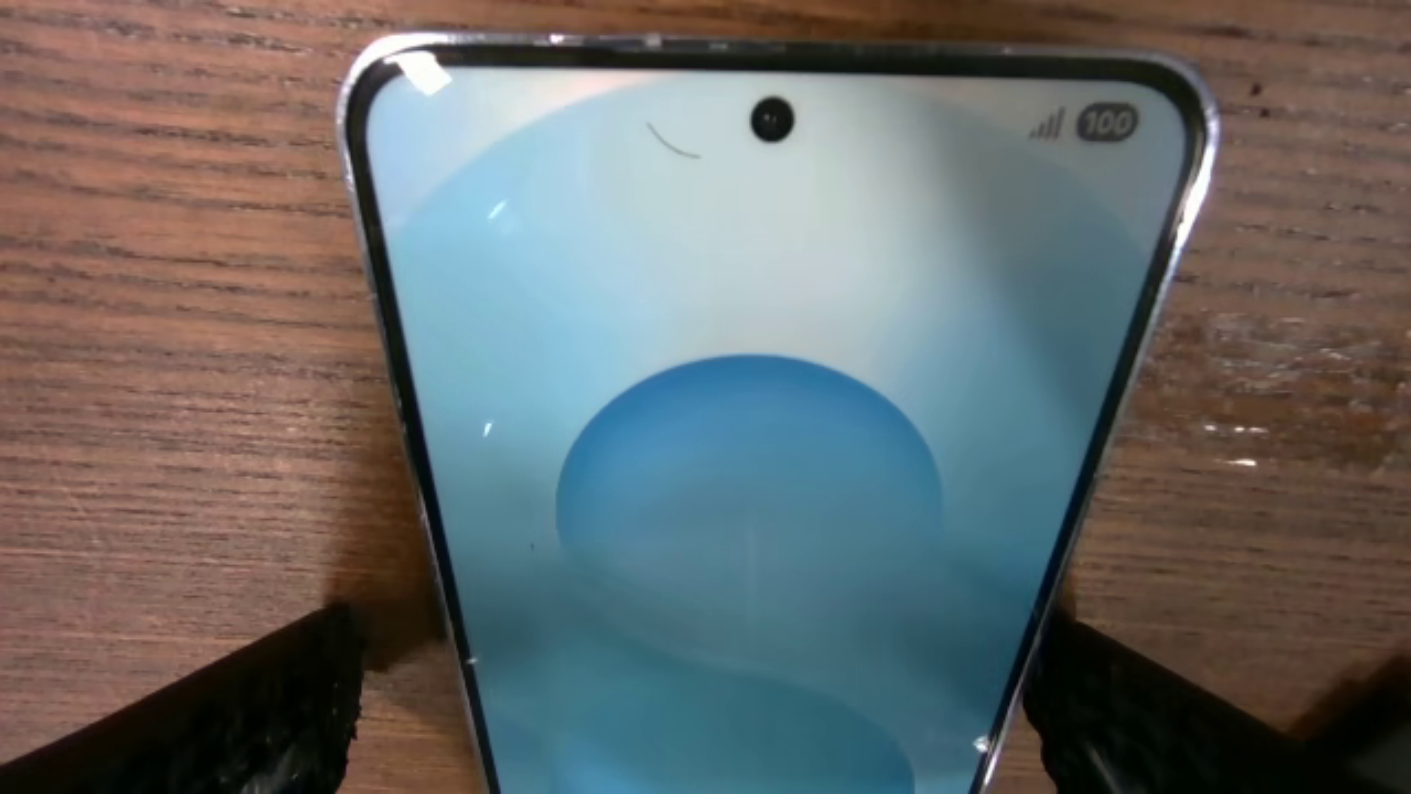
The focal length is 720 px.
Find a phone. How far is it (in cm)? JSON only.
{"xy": [772, 267], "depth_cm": 6.3}
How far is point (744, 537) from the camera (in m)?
0.078
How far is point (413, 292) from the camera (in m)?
0.065
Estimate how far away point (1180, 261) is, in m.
0.072
